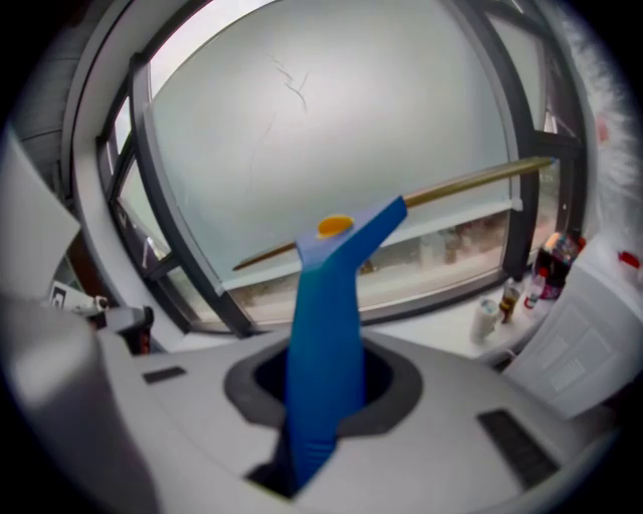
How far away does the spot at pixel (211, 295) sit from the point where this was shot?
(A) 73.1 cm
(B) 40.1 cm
(A)
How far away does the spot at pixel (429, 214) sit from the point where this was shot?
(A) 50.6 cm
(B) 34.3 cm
(A)
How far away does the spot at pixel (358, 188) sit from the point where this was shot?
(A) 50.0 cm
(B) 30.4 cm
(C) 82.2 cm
(A)
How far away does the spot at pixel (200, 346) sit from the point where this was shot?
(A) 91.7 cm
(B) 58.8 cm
(A)
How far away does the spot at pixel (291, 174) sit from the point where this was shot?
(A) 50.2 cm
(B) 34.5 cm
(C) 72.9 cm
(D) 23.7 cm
(A)
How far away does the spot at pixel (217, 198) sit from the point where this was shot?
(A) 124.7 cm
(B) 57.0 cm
(B)
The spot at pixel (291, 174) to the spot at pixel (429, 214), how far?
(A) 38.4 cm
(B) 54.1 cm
(B)
